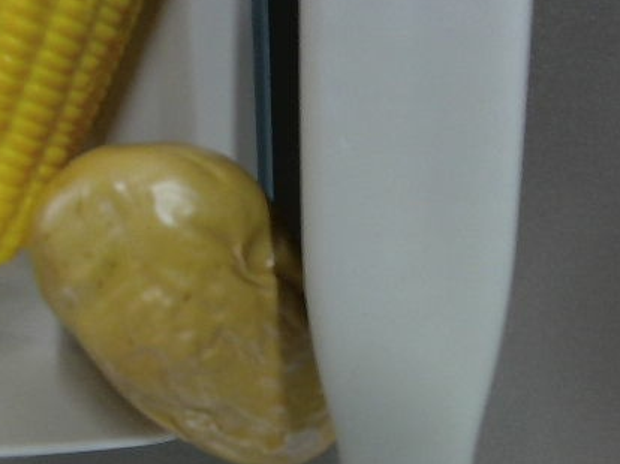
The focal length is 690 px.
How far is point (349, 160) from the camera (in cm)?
11.0
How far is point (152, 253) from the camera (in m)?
0.145
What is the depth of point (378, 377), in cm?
11.7
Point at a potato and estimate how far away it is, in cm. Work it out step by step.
Pixel: (163, 264)
Edges: (96, 364), (293, 251)
Apparent span = sqrt((293 - 96)^2 + (364 - 251)^2) = 227 px
Physical span: about 5.1 cm
Depth = focal length * physical span / apparent span = 690 * 5.1 / 227 = 15.5 cm
